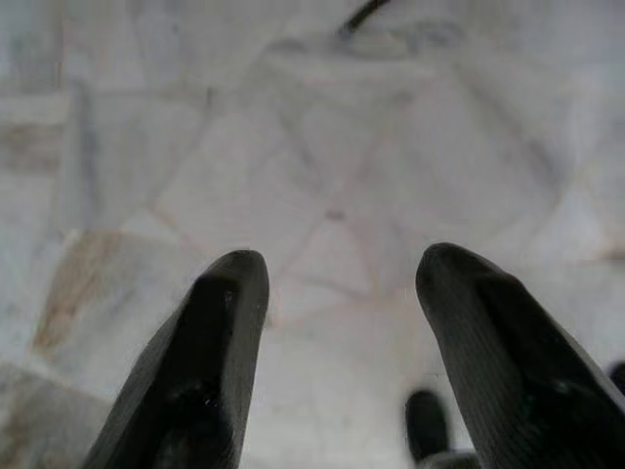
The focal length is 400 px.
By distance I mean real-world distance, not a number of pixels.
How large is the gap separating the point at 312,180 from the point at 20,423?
0.787 metres

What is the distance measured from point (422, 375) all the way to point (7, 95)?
115.1 cm

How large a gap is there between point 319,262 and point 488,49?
0.572 meters

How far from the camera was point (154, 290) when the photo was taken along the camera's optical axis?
2.675 feet

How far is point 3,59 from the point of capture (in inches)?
39.47

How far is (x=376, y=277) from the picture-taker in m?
0.716

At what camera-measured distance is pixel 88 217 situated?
0.873 metres

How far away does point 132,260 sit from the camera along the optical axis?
0.836 m

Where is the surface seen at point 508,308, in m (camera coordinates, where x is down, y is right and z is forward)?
(0.012, 0.033, 0.068)

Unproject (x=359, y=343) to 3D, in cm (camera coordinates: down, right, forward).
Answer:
(18.6, 7.6, 69.0)

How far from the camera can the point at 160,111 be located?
0.882 m

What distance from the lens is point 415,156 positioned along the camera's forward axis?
0.799 m

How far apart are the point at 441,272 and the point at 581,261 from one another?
69.8 centimetres

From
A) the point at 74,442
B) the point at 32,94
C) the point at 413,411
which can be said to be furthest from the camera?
the point at 32,94

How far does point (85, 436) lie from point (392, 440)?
0.607m

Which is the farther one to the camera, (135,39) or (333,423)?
(135,39)

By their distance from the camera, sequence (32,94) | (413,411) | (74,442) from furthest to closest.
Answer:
(32,94) → (74,442) → (413,411)

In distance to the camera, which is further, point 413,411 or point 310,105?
point 310,105

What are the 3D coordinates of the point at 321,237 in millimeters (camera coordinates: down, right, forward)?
(3, 11, 768)

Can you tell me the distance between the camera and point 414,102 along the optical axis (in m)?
0.821

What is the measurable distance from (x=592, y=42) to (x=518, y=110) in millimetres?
216

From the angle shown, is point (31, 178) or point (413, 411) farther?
point (31, 178)

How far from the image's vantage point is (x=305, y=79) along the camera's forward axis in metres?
0.845
